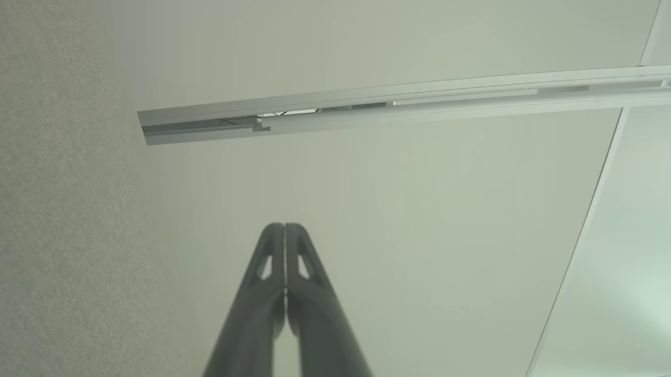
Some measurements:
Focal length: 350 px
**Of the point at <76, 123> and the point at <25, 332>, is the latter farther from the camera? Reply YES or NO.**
NO.

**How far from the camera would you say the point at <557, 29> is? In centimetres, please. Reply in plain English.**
The range from the camera to the point at <557, 29> is 55.6 cm.

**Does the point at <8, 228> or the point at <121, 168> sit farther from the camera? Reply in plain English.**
Depth comparison of the point at <8, 228> and the point at <121, 168>: the farther is the point at <121, 168>.

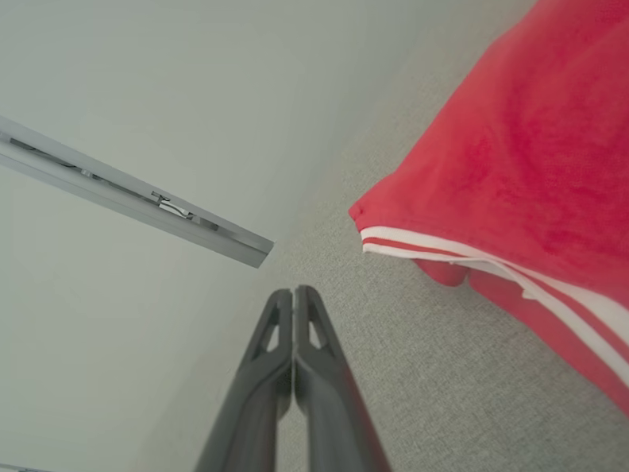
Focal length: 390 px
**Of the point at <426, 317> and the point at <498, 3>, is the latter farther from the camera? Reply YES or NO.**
YES.

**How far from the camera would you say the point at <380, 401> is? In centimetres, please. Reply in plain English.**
The range from the camera to the point at <380, 401> is 22.4 cm.

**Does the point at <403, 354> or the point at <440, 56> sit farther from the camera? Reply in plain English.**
Depth comparison of the point at <403, 354> and the point at <440, 56>: the farther is the point at <440, 56>.

